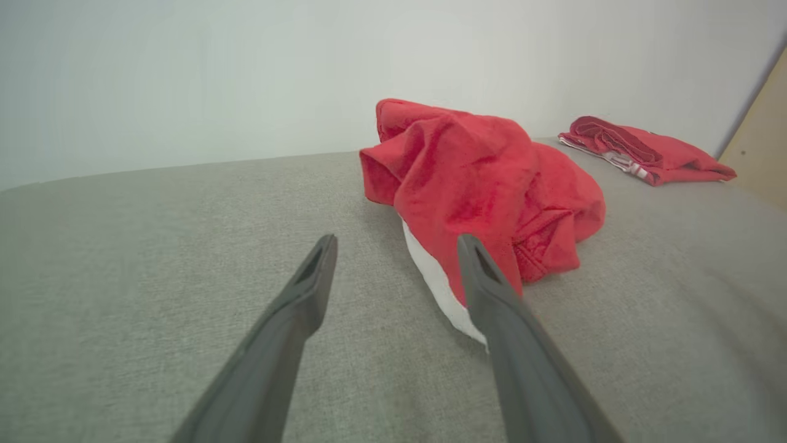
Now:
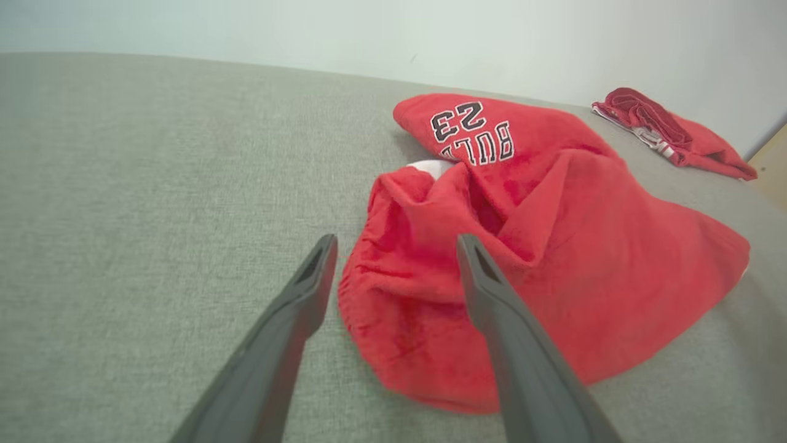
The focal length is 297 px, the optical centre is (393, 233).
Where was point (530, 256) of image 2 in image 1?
hidden
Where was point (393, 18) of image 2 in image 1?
[354, 91]
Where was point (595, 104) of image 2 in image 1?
[561, 135]
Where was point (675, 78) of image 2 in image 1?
[632, 90]
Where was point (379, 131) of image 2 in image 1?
[352, 218]
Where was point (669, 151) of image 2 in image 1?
[642, 172]
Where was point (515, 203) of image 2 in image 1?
hidden
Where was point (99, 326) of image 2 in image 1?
out of view
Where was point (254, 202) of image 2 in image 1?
[232, 329]
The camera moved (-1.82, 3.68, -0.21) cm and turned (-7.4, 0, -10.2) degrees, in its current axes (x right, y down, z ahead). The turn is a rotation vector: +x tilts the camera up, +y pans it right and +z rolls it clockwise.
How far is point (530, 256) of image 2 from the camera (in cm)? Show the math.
Same point in image 1: hidden, so can't triangulate
Depth ~ 13.1 cm
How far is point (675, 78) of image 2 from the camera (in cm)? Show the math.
Same point in image 1: (632, 90)
Lens distortion: too large to triangulate
Depth ~ 68.3 cm
